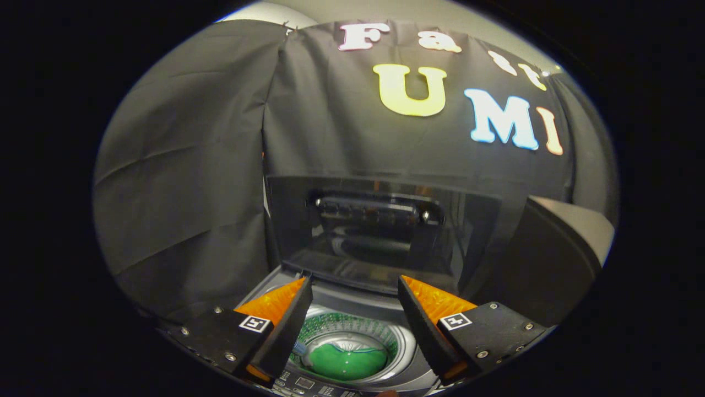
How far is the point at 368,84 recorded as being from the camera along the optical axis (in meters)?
0.596

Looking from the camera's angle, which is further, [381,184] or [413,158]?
[413,158]

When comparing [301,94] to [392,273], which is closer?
[392,273]

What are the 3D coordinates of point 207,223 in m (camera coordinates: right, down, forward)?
(-0.551, 0.075, 0.491)

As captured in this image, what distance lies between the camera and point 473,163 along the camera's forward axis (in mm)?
607

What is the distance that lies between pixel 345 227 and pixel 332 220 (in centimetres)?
2.2

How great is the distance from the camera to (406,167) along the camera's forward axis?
0.664 m

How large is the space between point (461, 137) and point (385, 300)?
0.708 meters

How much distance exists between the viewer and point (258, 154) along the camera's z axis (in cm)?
61.6

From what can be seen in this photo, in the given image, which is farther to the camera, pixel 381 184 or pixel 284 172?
pixel 284 172

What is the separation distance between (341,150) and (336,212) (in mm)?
492

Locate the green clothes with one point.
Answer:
[347, 361]

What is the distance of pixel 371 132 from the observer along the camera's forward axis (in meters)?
0.647

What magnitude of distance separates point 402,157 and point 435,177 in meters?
0.156

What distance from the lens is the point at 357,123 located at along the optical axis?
641 mm

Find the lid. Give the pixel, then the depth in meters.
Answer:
(380,231), 0.244 meters

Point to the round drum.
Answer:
(352, 325)

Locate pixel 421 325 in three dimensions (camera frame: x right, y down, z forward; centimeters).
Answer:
(3.7, 8.1, 7.9)

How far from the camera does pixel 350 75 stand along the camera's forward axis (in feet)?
1.909

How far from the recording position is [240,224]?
596mm

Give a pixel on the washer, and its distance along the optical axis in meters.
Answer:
(264,286), 0.283 meters
